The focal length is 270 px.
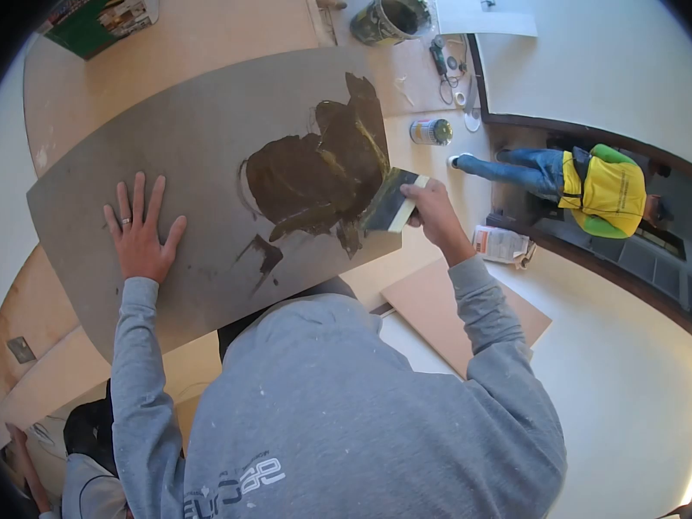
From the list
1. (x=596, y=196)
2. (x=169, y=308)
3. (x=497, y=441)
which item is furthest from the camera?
(x=596, y=196)

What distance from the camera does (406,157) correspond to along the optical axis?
1.475 meters

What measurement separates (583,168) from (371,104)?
136.2 cm

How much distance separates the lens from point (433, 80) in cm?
133.3

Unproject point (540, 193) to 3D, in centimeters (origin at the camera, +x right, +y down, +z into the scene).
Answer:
(113.0, -40.9, 121.0)

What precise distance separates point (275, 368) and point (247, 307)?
0.208m

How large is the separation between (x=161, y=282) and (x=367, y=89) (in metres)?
0.501

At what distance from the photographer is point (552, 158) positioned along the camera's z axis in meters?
1.123

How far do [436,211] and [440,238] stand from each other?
43 millimetres

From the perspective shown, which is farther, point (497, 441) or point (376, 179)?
point (376, 179)

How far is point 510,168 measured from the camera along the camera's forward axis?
140.7 cm

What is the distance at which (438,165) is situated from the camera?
64.61 inches

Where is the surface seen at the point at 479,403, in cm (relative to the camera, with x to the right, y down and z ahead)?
(12.3, 13.3, 19.6)

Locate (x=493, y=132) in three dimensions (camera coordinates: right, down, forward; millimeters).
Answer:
(1128, -1014, 1661)

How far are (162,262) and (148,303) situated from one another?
0.234 ft

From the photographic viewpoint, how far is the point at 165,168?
13.42 inches

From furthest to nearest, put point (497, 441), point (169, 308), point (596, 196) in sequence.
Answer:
point (596, 196) > point (169, 308) > point (497, 441)

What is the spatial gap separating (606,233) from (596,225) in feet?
0.286

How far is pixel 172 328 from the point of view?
0.420 metres

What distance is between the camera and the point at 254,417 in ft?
0.757

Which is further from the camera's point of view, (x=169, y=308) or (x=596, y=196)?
(x=596, y=196)

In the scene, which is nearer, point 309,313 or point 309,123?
point 309,123

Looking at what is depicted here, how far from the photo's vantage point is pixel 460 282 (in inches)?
15.35
